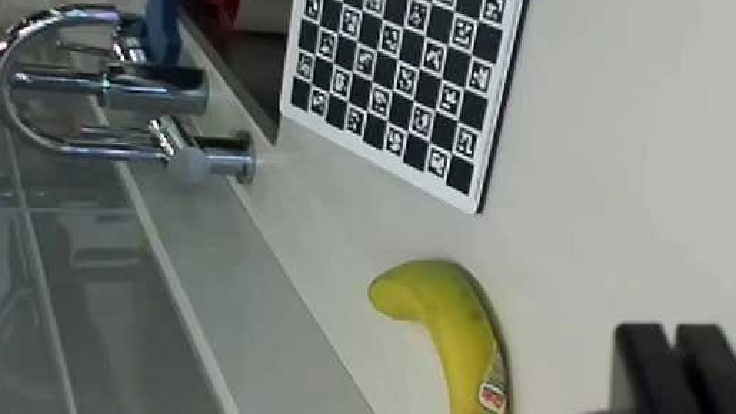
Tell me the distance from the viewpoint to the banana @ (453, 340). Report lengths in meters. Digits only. 0.610
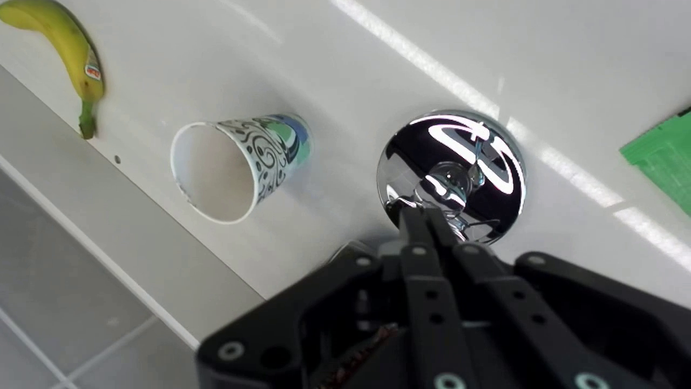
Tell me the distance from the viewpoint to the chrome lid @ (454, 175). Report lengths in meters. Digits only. 0.340
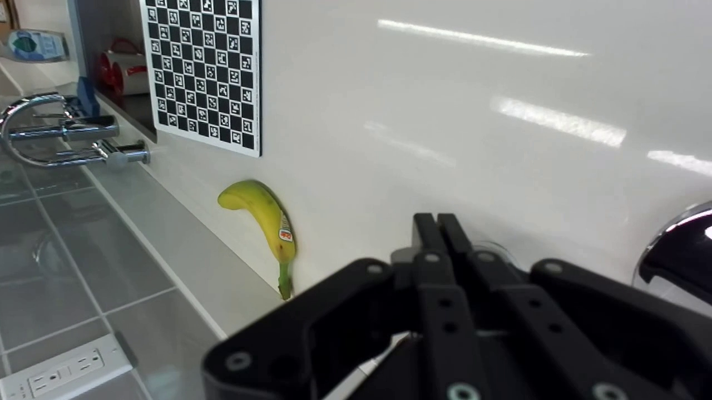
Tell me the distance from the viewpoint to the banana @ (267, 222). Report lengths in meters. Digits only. 0.535
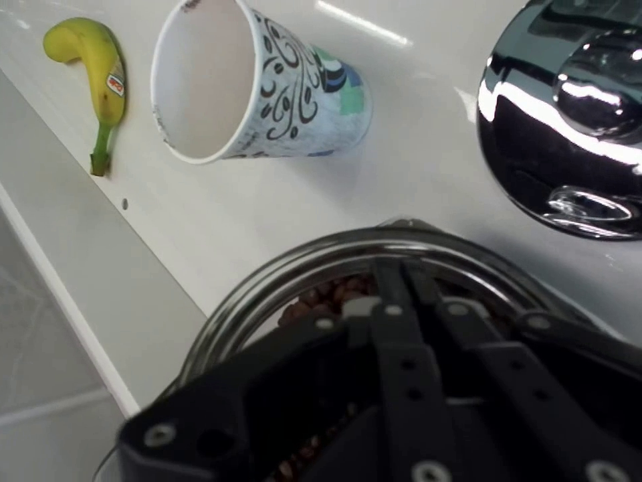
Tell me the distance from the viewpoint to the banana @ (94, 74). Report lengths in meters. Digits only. 0.507
